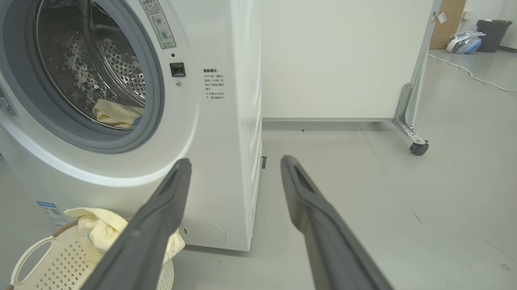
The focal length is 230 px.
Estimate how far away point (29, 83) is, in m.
0.450
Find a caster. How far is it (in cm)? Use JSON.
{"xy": [418, 149], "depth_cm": 86.7}
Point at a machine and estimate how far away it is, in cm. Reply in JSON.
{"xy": [66, 38], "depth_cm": 56.1}
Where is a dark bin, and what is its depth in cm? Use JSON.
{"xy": [488, 26], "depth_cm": 167.7}
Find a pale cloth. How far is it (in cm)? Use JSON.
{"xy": [115, 114], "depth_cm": 55.0}
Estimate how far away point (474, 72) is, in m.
1.516
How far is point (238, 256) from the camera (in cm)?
57.7
